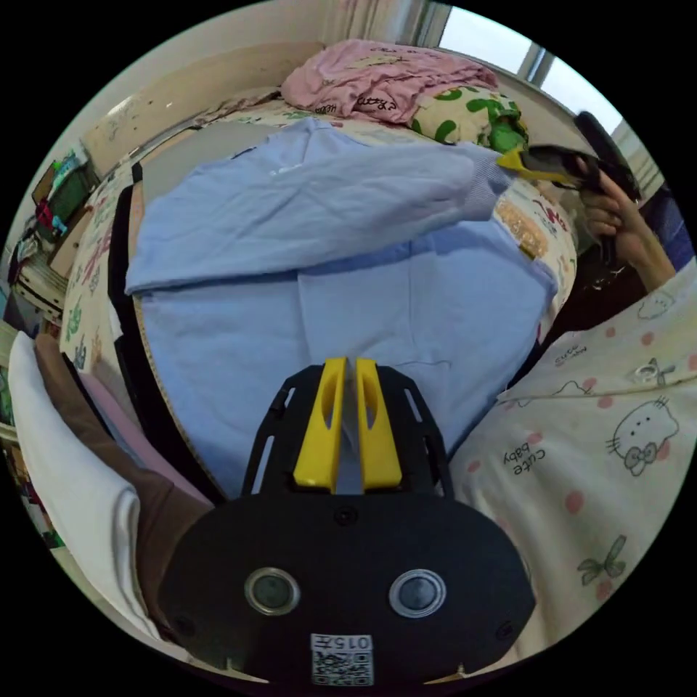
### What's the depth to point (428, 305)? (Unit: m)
0.253 metres

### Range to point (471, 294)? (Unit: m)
0.268 metres

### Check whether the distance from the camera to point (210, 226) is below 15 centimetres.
No

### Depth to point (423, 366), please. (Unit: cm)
22.7 centimetres

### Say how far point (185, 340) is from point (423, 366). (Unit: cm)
30.0 centimetres

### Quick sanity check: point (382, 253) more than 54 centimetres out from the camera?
No

